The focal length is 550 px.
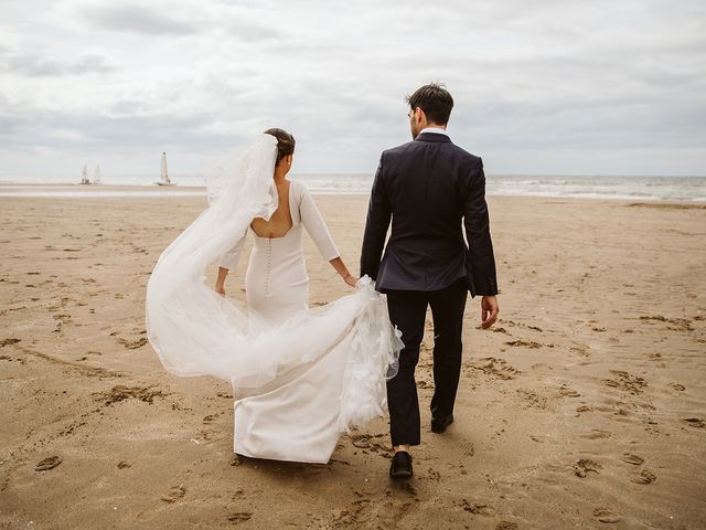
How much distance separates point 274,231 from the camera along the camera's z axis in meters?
3.90

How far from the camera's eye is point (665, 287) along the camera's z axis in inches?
339

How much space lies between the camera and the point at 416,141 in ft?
11.2

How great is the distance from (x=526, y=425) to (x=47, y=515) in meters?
3.26

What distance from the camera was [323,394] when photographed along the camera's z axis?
352 centimetres

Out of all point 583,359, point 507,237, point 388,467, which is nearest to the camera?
point 388,467

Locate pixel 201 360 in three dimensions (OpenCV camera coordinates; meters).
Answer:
(-0.97, 0.61, 3.50)

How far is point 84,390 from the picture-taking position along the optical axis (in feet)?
14.9

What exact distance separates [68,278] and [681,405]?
803 centimetres

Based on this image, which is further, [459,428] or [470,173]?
[459,428]

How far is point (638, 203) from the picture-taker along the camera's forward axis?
26.3 meters

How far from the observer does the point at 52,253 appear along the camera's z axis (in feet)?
33.8

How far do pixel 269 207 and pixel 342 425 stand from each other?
1511 mm

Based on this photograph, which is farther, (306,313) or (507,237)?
(507,237)

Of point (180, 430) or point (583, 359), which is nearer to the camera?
point (180, 430)

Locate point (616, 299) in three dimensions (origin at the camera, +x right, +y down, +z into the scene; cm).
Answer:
(383, 51, 796)

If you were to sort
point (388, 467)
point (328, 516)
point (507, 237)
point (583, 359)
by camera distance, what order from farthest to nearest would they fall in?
1. point (507, 237)
2. point (583, 359)
3. point (388, 467)
4. point (328, 516)

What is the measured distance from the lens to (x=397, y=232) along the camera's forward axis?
11.5 ft

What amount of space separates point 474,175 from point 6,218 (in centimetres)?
1707

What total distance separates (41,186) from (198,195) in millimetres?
19531

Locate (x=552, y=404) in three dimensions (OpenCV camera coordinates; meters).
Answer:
(1.67, 1.17, 4.58)

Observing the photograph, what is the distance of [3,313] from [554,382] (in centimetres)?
618

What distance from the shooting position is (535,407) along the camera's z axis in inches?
178
